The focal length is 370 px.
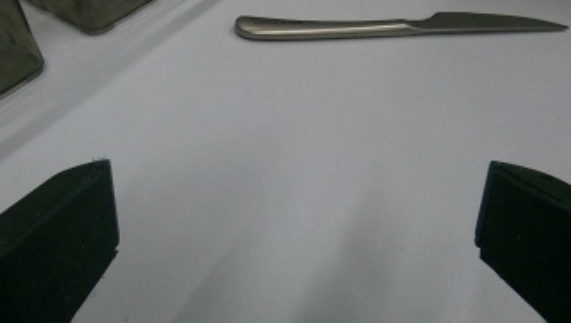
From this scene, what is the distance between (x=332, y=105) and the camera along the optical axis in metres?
0.196

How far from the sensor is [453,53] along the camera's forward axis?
0.781ft

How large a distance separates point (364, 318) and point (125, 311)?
0.272ft

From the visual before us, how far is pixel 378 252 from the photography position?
15.1 cm

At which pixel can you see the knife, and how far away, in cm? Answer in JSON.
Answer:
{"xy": [397, 26], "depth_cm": 23.7}

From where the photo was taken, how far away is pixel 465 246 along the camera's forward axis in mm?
158

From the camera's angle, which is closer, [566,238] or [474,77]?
[566,238]

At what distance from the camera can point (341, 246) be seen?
0.150m

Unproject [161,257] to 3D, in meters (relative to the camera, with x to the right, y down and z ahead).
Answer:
(-0.046, 0.035, 0.136)

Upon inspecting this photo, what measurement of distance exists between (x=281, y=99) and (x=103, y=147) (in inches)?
3.50

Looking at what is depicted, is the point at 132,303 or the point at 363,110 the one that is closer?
the point at 132,303

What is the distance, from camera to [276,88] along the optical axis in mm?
197

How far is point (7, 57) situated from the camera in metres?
0.160

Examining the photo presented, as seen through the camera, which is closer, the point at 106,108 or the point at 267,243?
the point at 267,243

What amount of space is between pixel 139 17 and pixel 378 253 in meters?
0.188

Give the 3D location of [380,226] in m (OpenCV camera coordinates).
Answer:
(0.039, 0.027, 0.158)

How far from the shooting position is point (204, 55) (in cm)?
20.5

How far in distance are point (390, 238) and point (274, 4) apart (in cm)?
17.1
